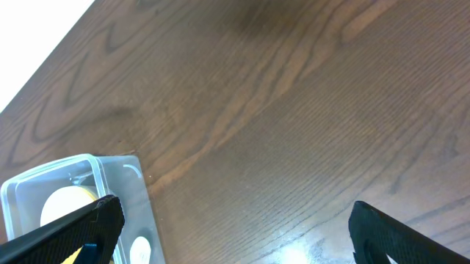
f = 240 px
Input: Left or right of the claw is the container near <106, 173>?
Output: Going by the photo, left.
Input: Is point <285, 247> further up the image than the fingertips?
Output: No.
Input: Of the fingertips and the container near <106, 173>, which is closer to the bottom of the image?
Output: The fingertips are closer to the bottom edge than the container near <106, 173>.
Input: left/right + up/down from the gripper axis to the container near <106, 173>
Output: Move 16.3 cm left and 10.5 cm down.
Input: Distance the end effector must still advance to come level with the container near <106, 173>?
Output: It's 18.1 cm.
